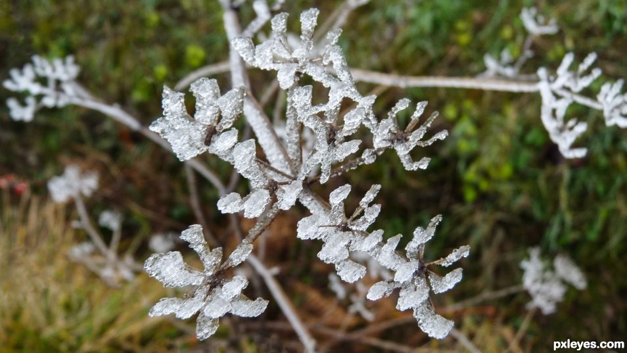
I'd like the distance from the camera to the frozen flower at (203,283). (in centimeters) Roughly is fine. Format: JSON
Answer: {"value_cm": 15}
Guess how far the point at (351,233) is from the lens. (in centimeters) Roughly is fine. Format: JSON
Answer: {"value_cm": 15}
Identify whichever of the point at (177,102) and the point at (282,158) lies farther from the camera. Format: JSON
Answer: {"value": "point at (282,158)"}
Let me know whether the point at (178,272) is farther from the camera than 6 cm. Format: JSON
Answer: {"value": true}
